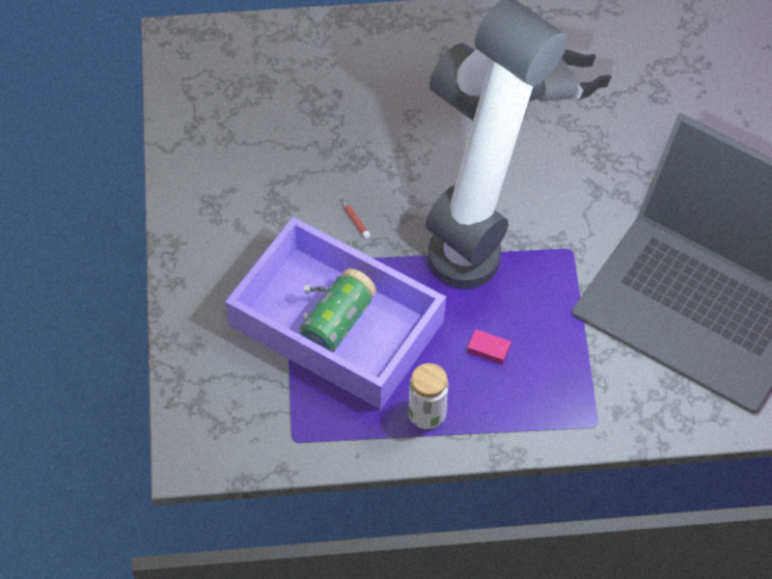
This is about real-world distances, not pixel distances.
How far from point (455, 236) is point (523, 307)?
18.2 centimetres

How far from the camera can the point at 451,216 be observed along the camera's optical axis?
9.293 ft

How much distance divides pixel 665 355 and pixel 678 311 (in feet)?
0.298

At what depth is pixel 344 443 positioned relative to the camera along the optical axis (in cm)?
276.9

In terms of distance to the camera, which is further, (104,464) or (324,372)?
(104,464)

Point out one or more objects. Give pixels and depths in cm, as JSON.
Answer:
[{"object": "laptop", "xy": [697, 267], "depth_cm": 294.1}]

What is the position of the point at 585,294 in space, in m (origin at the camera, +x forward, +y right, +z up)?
(2.909, 0.336, -0.009)

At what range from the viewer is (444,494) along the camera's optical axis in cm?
355.6

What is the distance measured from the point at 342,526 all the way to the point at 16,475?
0.684 m

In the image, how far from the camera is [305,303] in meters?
2.906

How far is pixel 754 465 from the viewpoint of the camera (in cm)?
359.8

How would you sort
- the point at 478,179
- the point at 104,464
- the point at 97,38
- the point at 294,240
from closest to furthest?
the point at 478,179
the point at 294,240
the point at 104,464
the point at 97,38

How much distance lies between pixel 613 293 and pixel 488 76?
1.617ft

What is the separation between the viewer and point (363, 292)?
2.843 m

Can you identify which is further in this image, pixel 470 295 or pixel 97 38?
pixel 97 38

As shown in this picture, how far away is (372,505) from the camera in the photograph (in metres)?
3.542

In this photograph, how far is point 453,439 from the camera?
9.103 ft

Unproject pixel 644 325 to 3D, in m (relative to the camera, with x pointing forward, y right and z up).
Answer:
(2.877, 0.431, -0.060)
